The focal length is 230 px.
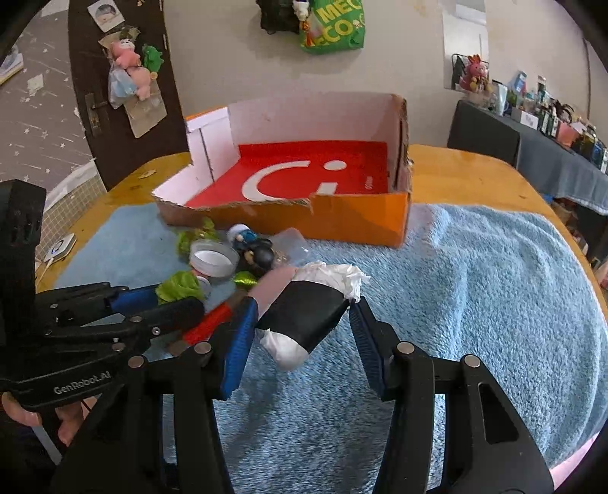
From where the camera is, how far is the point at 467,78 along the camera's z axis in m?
0.797

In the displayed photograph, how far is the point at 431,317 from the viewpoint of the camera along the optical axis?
0.135m

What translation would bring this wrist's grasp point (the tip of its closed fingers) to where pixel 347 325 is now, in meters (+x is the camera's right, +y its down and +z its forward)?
(0.029, 0.018, 0.016)

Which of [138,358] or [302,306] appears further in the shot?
[302,306]

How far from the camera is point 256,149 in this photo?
0.385 metres

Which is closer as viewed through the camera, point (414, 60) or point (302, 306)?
point (302, 306)

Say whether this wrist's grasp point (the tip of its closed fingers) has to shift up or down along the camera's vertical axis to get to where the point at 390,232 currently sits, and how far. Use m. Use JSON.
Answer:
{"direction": "up", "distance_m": 0.045}

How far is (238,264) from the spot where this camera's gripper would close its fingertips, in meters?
0.083

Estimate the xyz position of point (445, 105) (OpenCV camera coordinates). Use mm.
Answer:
(819, -782, 982)

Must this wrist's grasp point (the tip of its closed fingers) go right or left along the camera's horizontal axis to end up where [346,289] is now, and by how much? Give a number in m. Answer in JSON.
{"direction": "right", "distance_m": 0.021}

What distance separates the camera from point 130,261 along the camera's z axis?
220 millimetres

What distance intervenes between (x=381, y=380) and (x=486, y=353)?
10.8 centimetres

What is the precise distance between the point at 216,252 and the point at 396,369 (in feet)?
0.542

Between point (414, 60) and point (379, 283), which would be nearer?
point (379, 283)

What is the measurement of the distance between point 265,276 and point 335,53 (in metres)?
1.342

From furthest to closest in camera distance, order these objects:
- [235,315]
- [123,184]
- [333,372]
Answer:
[123,184], [333,372], [235,315]

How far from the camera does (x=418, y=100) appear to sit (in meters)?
1.024

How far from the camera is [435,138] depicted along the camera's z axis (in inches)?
44.73

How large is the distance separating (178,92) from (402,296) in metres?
1.898

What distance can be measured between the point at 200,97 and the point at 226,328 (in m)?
1.753

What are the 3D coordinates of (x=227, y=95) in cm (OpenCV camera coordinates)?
(-49.6, -97.7, 127.6)

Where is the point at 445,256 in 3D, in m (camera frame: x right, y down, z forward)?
(0.120, 0.011, 0.170)

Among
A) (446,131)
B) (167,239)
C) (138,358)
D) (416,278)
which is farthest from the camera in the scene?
(446,131)

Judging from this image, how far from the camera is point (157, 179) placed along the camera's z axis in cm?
43.3

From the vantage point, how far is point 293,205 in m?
0.171

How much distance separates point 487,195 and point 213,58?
163.4cm

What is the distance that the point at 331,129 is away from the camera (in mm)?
331
